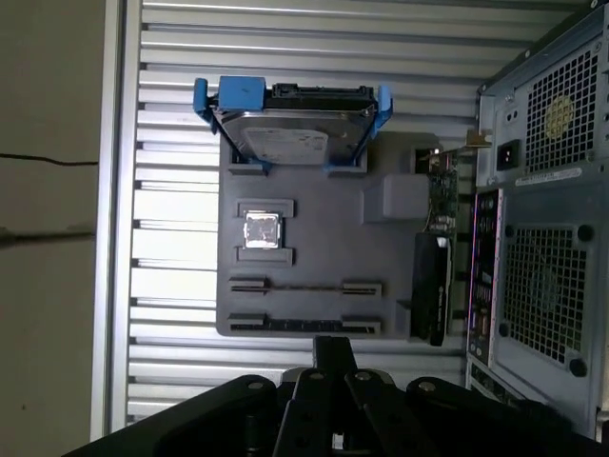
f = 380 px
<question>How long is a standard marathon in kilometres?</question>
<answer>About 42.2 km</answer>
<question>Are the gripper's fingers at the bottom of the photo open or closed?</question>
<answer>Closed</answer>
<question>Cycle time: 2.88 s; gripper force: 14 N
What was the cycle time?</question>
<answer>2.88 s</answer>
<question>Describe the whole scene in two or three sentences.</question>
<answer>A grey tray holding computer parts, including a hard drive in a bracket and a small square chip, rests on a ridged metal surface. To the right is a metal computer case with mesh vents. A black gripper reaches in from the bottom edge.</answer>
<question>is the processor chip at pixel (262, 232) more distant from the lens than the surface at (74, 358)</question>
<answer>No</answer>
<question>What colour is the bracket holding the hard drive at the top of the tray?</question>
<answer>Blue</answer>
